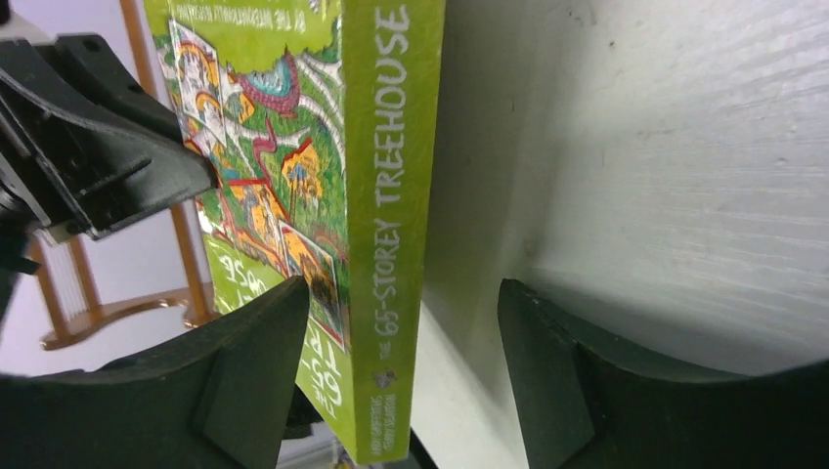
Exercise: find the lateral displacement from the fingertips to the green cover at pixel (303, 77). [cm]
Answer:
3 cm to the left.
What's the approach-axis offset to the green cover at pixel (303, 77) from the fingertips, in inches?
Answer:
1 in.
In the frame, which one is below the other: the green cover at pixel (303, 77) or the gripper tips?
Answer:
The gripper tips.
